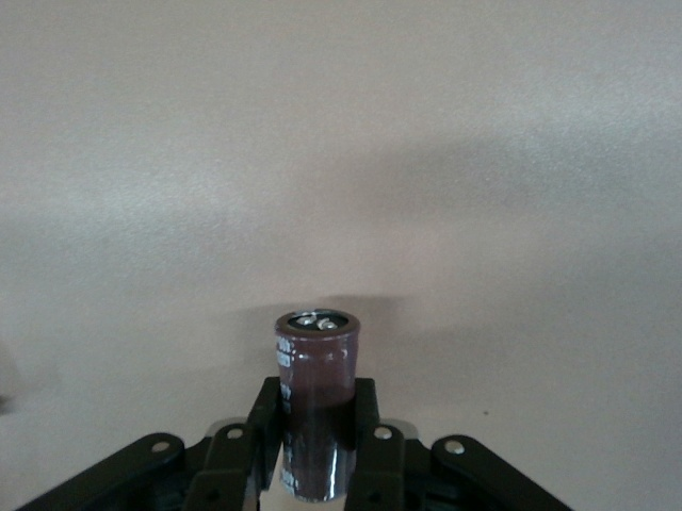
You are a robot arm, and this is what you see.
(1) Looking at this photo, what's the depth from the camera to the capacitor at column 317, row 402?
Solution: It's roughly 133 mm from the lens.
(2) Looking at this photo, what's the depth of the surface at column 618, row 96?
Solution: It's roughly 160 mm from the lens.
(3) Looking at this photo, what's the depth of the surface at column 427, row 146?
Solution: It's roughly 165 mm from the lens.
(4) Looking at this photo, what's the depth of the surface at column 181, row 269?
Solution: It's roughly 177 mm from the lens.
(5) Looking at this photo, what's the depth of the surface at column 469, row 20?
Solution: It's roughly 157 mm from the lens.
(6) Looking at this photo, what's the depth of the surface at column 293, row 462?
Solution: It's roughly 139 mm from the lens.
